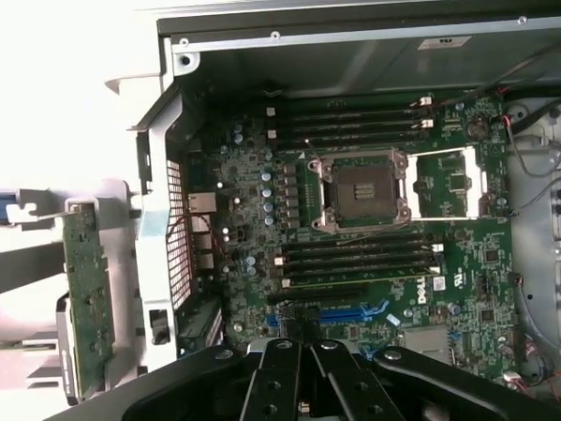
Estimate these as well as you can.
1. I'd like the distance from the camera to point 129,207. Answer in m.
0.37m
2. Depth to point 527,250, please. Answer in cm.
37cm
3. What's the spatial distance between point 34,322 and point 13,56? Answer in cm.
27cm
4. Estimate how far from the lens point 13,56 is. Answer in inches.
14in
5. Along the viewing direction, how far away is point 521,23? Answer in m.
0.21m
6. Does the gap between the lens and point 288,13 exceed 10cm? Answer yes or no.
Yes
